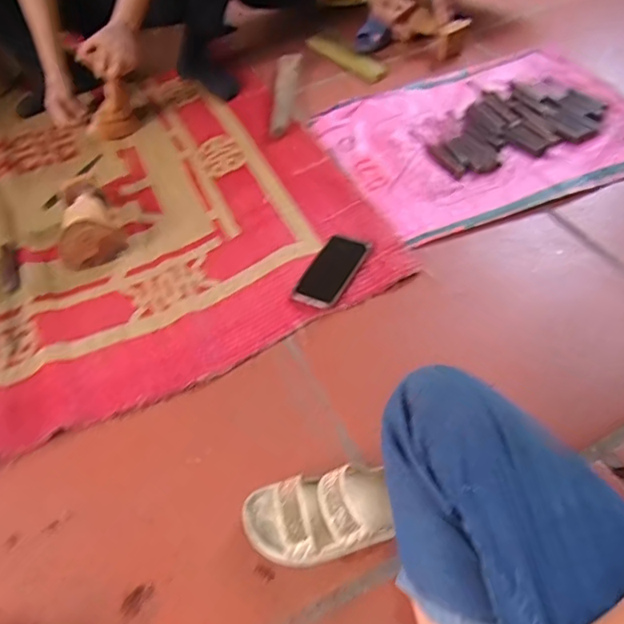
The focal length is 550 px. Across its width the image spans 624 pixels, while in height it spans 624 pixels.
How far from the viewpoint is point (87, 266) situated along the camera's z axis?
0.94 m

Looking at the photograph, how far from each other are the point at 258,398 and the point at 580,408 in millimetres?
452

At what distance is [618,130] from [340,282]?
2.118 ft

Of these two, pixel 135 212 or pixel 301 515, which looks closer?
pixel 301 515

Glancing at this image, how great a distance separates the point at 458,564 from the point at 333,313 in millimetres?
460

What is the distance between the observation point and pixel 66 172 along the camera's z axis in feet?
3.83

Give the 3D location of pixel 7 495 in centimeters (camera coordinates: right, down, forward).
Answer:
(-38.7, 23.3, 69.9)

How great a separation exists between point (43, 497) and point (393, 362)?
1.625 feet

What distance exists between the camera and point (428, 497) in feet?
1.50

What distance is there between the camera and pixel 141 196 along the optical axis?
106.4 cm

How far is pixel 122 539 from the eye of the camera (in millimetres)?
648

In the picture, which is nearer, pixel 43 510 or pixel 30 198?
pixel 43 510

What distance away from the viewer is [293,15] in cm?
134.6

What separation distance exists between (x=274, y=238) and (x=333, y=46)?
69.0 cm

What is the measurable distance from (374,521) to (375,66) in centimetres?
114.1

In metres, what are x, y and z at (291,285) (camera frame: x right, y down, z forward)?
(-0.033, -0.043, 0.880)

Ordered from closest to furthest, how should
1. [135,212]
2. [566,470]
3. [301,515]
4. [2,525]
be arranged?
[566,470], [301,515], [2,525], [135,212]

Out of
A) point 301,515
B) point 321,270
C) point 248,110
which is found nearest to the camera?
point 301,515

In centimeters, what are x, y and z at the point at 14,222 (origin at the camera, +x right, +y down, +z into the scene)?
(-56.1, -16.8, 103.9)

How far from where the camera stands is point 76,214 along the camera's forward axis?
0.97 meters

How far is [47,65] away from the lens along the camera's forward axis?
1228 millimetres

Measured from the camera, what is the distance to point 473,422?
1.506ft

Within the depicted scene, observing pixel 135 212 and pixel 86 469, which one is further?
pixel 135 212
